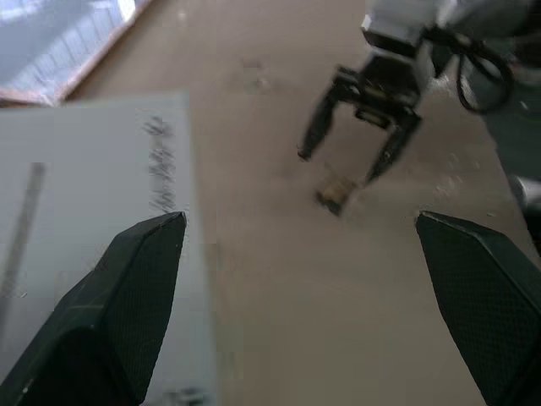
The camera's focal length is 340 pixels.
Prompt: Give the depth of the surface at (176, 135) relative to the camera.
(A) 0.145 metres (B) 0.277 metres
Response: (A) 0.145 metres

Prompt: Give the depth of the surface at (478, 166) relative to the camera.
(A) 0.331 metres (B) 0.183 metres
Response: (A) 0.331 metres

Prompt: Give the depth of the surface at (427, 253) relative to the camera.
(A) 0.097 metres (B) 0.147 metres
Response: (A) 0.097 metres

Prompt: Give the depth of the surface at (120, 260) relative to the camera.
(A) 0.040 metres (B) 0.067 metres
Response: (B) 0.067 metres

